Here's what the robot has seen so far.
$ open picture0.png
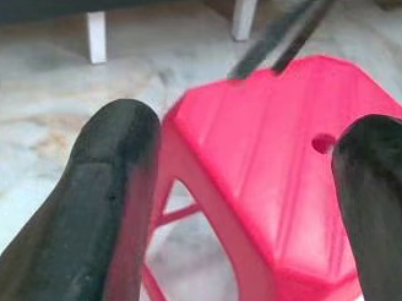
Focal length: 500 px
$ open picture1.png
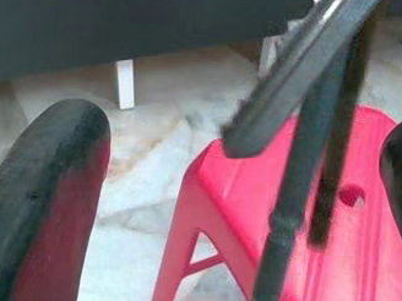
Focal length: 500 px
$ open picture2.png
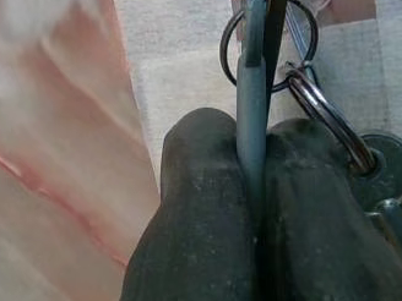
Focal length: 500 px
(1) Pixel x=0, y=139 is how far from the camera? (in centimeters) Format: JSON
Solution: {"value_cm": 17.4}
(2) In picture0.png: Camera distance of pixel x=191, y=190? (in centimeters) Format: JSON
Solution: {"value_cm": 53.3}
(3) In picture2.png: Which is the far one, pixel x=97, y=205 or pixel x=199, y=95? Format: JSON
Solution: {"value": "pixel x=97, y=205"}
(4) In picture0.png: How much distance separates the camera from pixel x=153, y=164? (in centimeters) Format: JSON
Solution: {"value_cm": 10.5}
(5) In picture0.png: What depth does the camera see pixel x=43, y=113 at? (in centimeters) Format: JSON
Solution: {"value_cm": 111.7}
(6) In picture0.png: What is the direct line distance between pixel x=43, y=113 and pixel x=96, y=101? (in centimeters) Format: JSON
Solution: {"value_cm": 12.2}
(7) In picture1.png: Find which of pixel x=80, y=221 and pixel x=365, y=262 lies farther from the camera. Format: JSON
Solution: {"value": "pixel x=365, y=262"}
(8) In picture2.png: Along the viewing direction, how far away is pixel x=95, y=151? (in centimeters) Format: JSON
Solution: {"value_cm": 15.6}
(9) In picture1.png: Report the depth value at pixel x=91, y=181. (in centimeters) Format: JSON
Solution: {"value_cm": 9.7}
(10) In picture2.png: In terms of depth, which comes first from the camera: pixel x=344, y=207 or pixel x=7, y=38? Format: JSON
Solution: {"value": "pixel x=344, y=207"}
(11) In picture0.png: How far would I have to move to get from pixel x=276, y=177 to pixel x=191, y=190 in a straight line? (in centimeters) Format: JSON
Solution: {"value_cm": 9.5}
